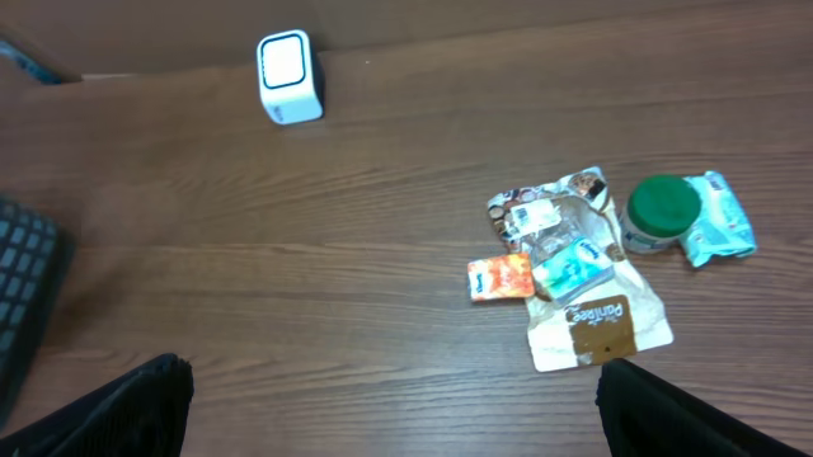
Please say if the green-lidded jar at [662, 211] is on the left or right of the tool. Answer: Right
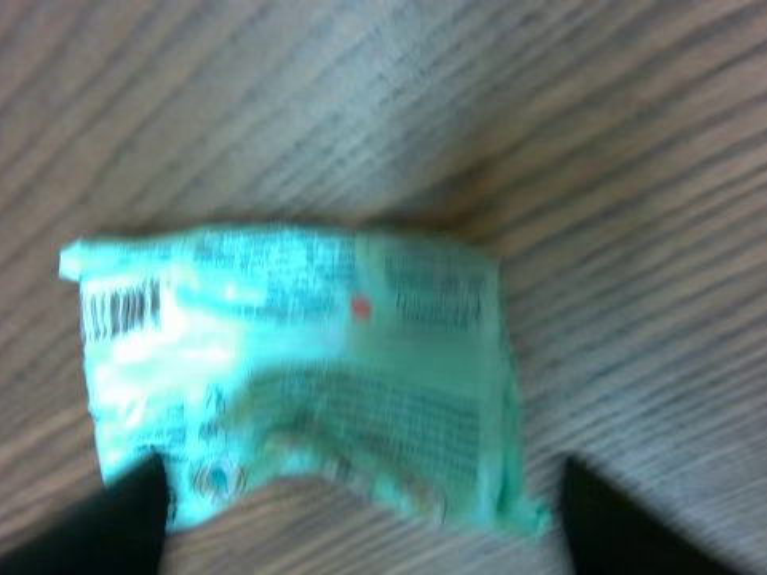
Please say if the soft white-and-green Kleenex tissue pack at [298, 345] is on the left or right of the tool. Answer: Left
